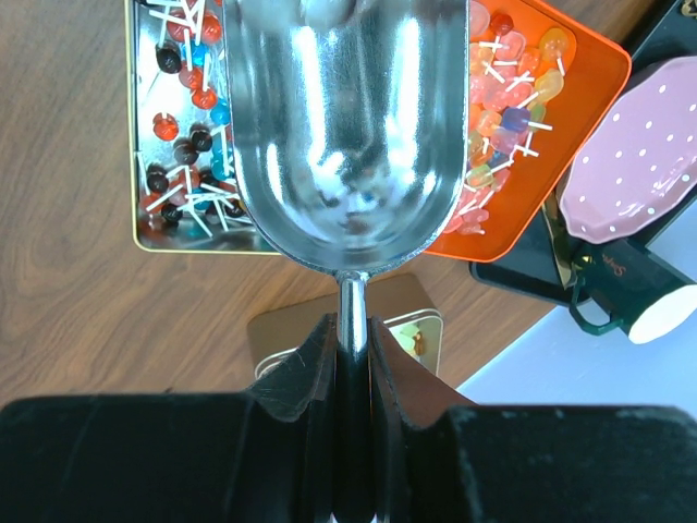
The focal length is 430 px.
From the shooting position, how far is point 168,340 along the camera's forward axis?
398mm

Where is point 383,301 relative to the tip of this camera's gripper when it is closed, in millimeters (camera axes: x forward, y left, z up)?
(266, -27, -14)

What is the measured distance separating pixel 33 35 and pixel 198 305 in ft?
0.735

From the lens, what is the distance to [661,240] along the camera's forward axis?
53.3 centimetres

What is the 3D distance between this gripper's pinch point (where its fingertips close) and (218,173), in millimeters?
194

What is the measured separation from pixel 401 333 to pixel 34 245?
0.351 m

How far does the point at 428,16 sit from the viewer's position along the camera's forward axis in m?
0.107

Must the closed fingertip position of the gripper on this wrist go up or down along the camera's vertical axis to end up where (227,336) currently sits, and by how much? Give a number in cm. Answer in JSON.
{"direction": "down", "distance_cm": 4.9}

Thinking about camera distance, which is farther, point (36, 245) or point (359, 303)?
point (36, 245)

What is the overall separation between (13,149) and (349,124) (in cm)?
25.8

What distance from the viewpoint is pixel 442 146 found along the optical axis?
114 millimetres

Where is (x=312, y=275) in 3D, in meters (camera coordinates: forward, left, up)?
(0.403, 0.042, -0.006)

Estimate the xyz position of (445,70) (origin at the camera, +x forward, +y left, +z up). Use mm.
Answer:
(111, -23, 52)

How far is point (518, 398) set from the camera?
578 mm

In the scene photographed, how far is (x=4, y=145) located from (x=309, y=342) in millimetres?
263

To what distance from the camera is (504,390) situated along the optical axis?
595 millimetres

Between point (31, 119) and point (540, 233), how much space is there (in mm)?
455

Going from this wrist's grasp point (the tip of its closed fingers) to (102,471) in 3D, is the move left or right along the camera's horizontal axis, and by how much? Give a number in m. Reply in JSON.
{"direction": "left", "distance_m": 0.017}

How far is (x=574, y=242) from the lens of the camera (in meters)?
0.497

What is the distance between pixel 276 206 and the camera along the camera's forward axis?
11.4 cm

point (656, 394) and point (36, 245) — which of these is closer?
point (36, 245)

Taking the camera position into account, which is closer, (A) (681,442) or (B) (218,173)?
(A) (681,442)

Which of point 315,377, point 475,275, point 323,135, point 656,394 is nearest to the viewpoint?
point 315,377

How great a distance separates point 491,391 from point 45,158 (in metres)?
0.571

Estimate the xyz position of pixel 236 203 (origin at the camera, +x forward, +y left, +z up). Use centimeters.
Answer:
(31.3, 8.8, 4.8)

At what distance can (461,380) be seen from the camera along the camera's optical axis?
0.629m

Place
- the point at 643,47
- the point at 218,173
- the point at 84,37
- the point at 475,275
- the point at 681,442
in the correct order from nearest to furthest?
the point at 681,442, the point at 84,37, the point at 218,173, the point at 643,47, the point at 475,275
